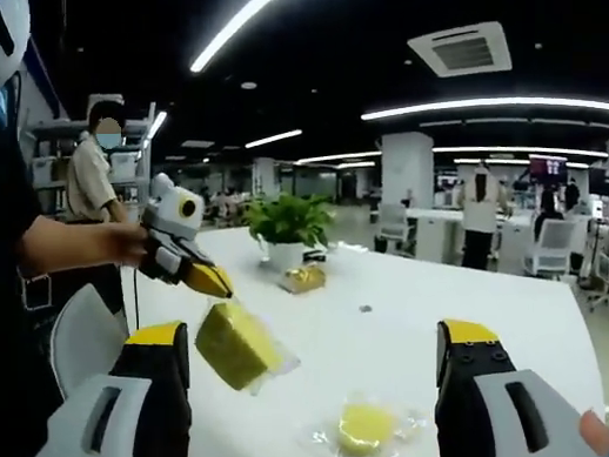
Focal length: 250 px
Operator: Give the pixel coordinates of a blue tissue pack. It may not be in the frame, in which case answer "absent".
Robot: absent
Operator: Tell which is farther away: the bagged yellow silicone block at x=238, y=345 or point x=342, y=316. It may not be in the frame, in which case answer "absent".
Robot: Point x=342, y=316.
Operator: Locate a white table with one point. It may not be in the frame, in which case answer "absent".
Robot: x=486, y=303
